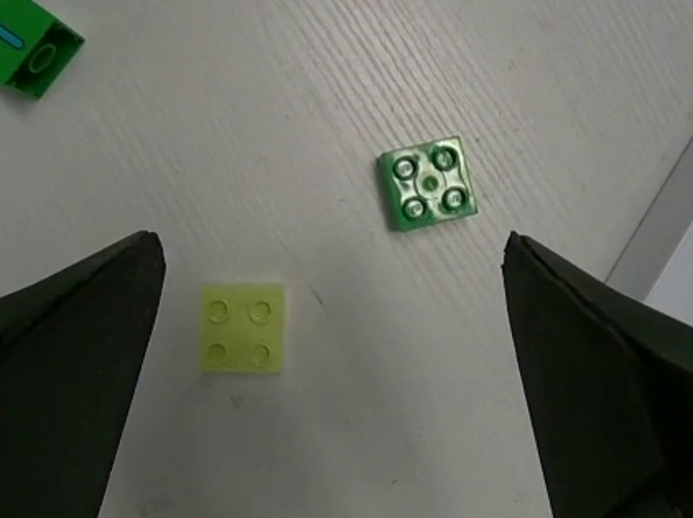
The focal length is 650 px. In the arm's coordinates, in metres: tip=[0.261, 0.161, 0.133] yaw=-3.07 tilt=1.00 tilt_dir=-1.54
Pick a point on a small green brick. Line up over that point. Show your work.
Small green brick: at (23, 45)
Where the gripper would land: (324, 250)
Error right in the image ≈ -0.111 m
Error up in the image ≈ 0.073 m
Image right, in the arm's axes = (cos(yaw), sin(yaw)) = (cos(-3.07), sin(-3.07)) = (-0.997, -0.072)
Image up, in the arm's axes = (-sin(yaw), cos(yaw)) = (0.072, -0.997)
Move = error right × image right + error up × image up = -0.111 × (-0.997, -0.072) + 0.073 × (0.072, -0.997) = (0.116, -0.065) m
Target = tip + move = (0.261, 0.161) + (0.116, -0.065) = (0.377, 0.096) m
Length of the move = √(0.116² + (-0.065)²) = 0.133 m
Lined up to begin with (within 0.02 m)? 0.133 ≥ 0.02, so no
